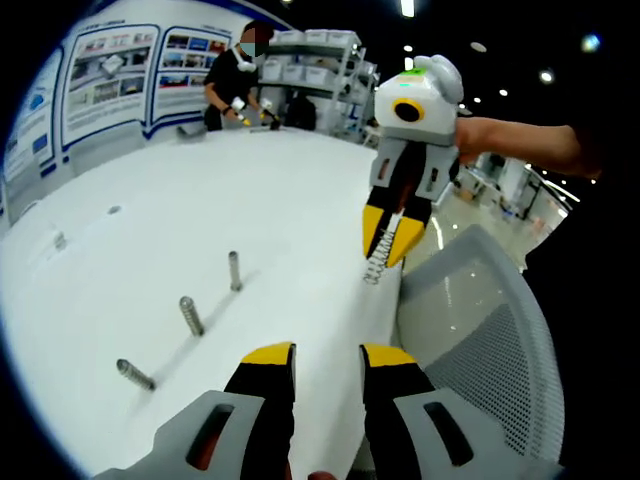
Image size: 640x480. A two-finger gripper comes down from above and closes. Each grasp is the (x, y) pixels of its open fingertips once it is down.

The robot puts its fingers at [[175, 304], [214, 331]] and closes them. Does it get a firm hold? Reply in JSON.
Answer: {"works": true}

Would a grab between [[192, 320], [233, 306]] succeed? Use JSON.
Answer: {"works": false, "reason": "finger_hits_object"}

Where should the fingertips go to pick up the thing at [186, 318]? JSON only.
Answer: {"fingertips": [[172, 326], [210, 309]]}

